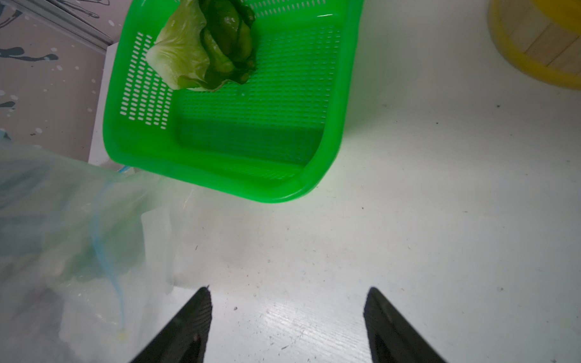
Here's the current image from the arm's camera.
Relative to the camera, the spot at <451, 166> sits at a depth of 211 mm.
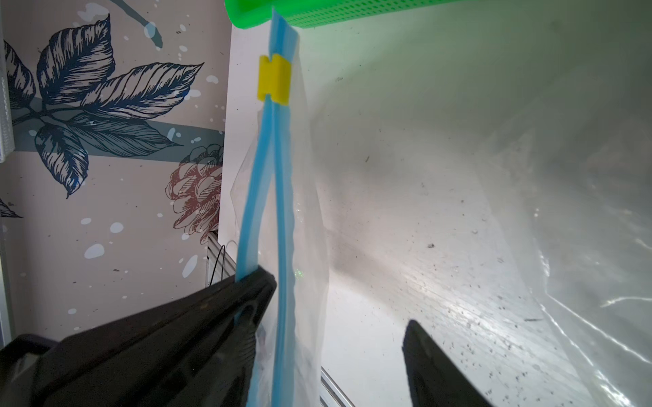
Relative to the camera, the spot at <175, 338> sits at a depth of 85 mm.
